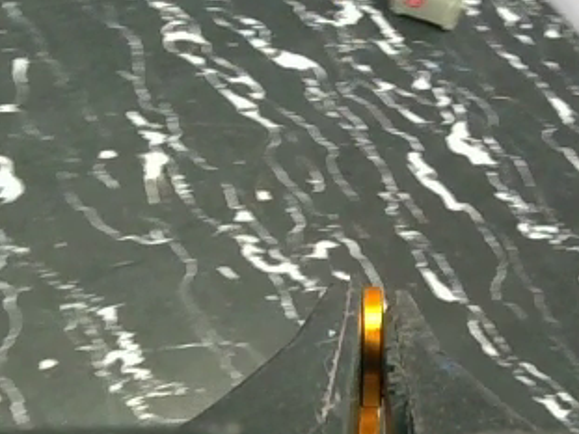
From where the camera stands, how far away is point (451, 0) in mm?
575

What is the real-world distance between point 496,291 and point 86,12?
31.4 cm

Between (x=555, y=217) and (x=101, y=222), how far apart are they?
31.7 centimetres

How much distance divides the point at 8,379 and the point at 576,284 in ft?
1.166

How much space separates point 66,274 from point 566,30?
0.516 m

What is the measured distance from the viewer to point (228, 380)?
0.371 meters

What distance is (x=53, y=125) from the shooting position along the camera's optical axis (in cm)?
42.1

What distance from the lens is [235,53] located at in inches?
19.63

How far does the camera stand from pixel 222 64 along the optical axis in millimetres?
489

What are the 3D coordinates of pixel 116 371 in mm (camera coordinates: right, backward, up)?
(-80, -356, -73)

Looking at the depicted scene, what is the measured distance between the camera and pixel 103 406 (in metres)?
0.345

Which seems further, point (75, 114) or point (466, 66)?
point (466, 66)

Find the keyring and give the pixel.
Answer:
(371,367)

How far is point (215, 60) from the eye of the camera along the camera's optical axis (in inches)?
19.25

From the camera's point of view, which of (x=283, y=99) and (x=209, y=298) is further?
(x=283, y=99)

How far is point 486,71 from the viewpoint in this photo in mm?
586

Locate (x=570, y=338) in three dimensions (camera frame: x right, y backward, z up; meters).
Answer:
(0.183, -0.458, -0.079)

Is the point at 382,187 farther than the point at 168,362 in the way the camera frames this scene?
Yes
